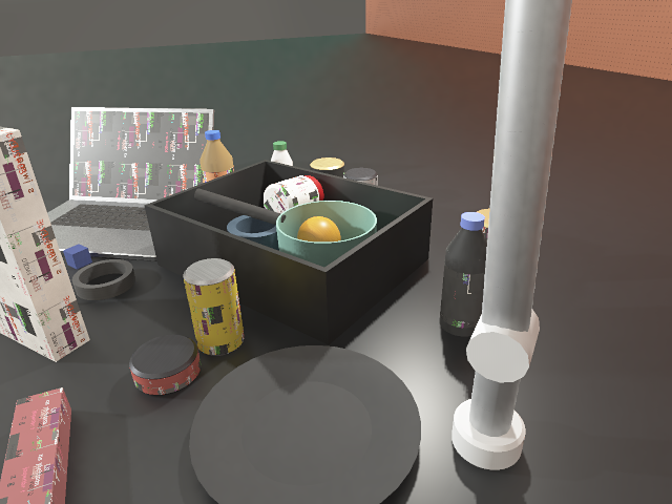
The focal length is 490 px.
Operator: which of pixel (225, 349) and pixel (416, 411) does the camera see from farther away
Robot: My answer is pixel (225, 349).
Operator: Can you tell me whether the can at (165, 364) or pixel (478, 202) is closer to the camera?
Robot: The can at (165, 364) is closest.
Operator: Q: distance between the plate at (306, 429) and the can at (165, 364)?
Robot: They're about 19.7 centimetres apart.
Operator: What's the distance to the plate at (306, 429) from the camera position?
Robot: It's roughly 55.3 centimetres from the lens.
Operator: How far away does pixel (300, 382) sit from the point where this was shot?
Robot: Close to 62.0 centimetres.
